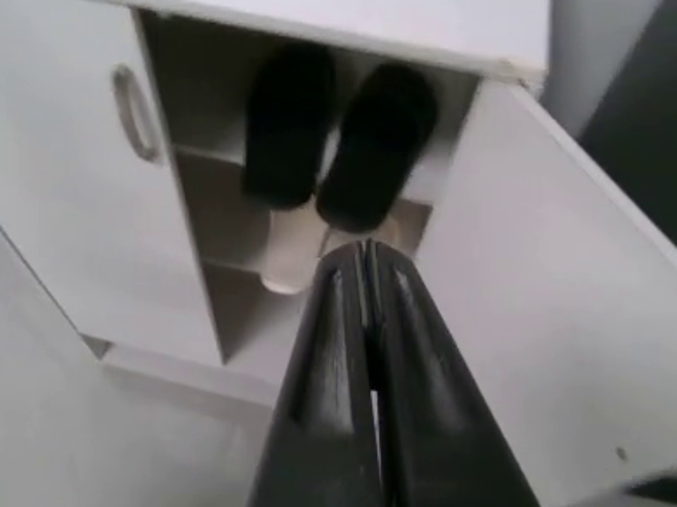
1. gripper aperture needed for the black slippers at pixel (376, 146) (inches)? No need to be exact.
4 inches
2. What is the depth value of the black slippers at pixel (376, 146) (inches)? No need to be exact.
26 inches
